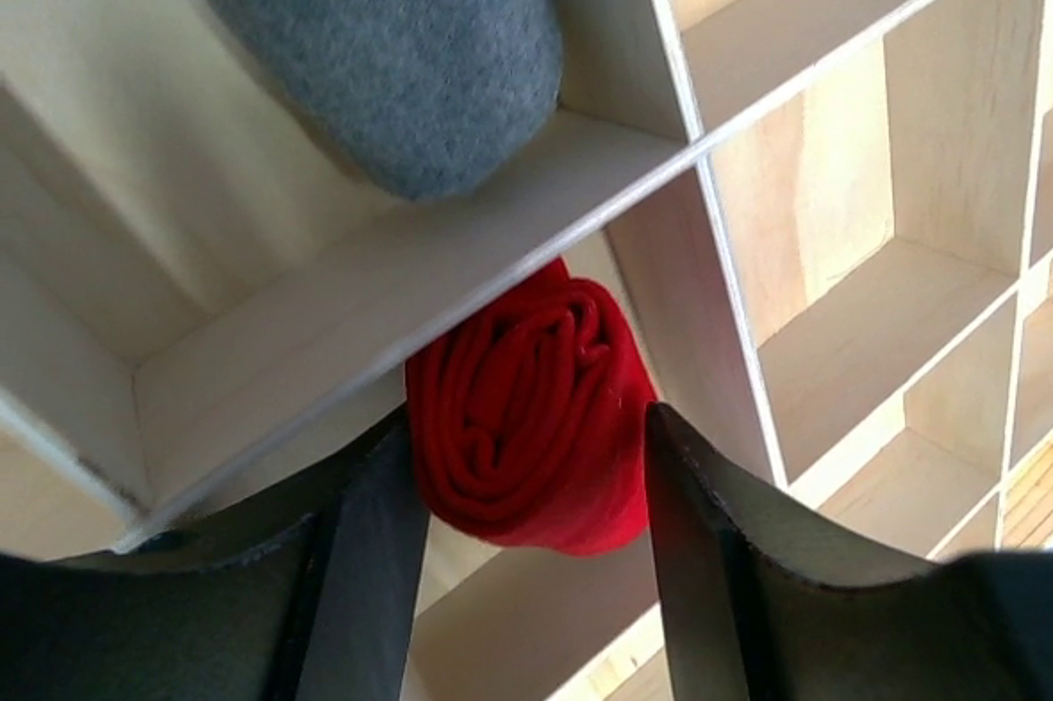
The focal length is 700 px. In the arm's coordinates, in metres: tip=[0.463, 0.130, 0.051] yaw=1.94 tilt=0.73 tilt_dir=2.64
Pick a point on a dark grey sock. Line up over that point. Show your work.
Dark grey sock: at (398, 15)
Going straight down, the gripper lands at: (540, 413)
Error right in the image ≈ -0.029 m
Error up in the image ≈ 0.078 m
Image right, in the arm's axes = (cos(yaw), sin(yaw)) = (cos(1.94), sin(1.94)) = (-0.361, 0.933)
Image up, in the arm's axes = (-sin(yaw), cos(yaw)) = (-0.933, -0.361)
Move = error right * image right + error up * image up = -0.029 * (-0.361, 0.933) + 0.078 * (-0.933, -0.361) = (-0.062, -0.055) m
Target = tip + move = (0.463, 0.130) + (-0.062, -0.055) = (0.401, 0.075) m
Length of the move = sqrt((-0.062)^2 + (-0.055)^2) = 0.083 m
Lined up already (within 0.02 m)? 0.083 >= 0.02, so no
